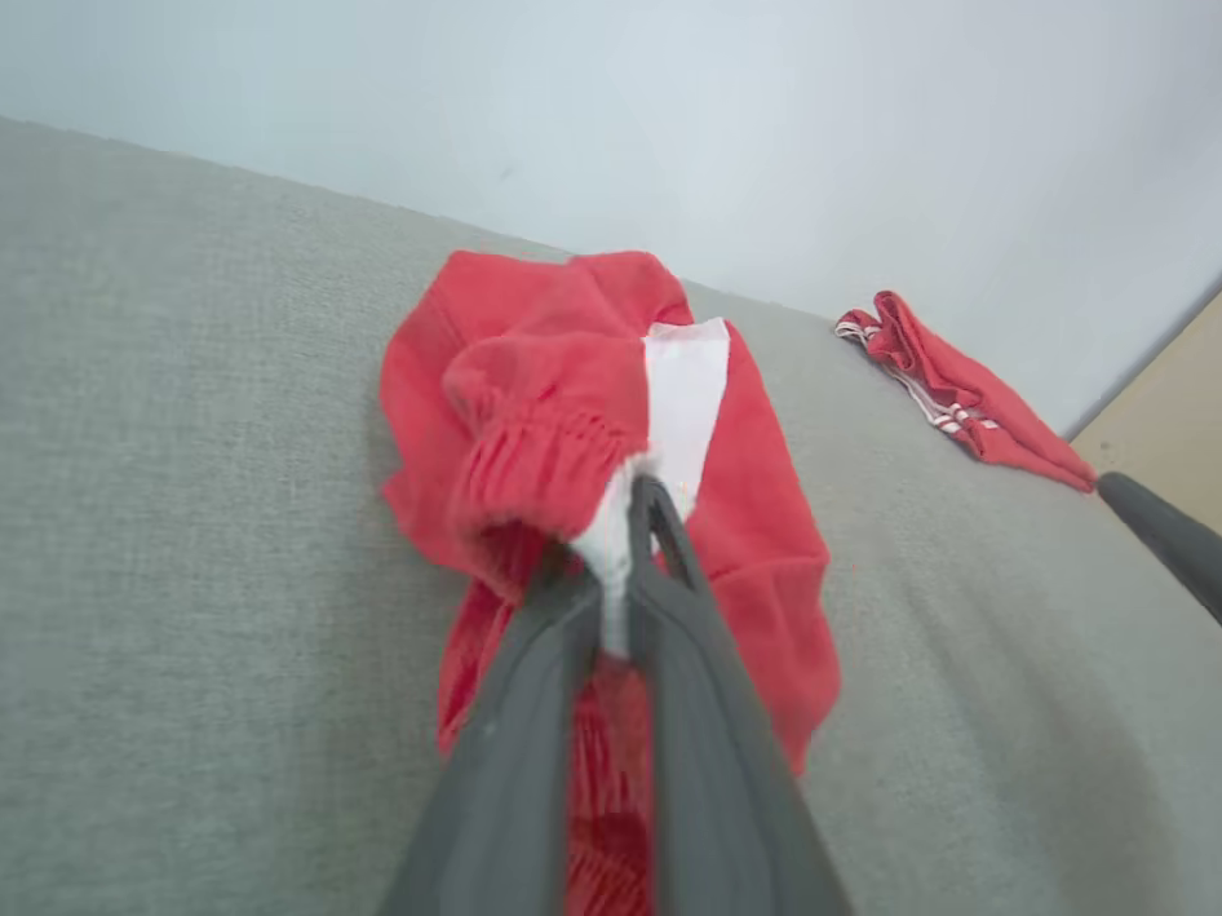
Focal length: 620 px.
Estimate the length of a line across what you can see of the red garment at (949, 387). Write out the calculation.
Physical size ≈ 23.0 cm
Opposite edges: (855, 310), (1069, 485)
Apparent size = √((1069 - 855)² + (485 - 310)²) = 276 px
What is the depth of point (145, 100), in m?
0.427
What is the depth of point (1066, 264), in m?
0.886
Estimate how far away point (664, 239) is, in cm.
65.2
